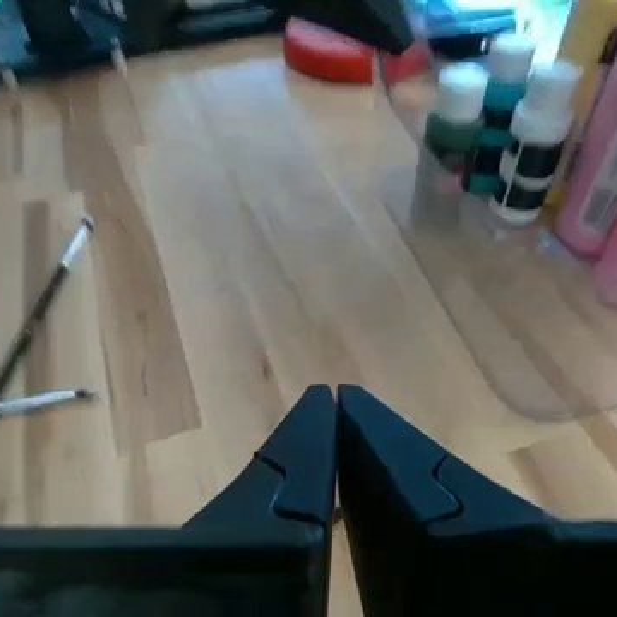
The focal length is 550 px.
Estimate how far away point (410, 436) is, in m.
0.078
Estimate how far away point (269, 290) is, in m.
0.345
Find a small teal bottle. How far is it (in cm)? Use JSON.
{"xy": [511, 45], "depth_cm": 33.5}
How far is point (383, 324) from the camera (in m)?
0.324
